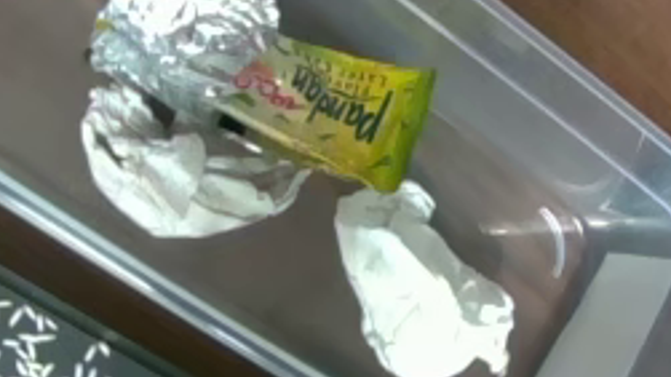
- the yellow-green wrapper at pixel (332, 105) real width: 6.8 centimetres.
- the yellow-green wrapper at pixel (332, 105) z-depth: 32.1 centimetres.
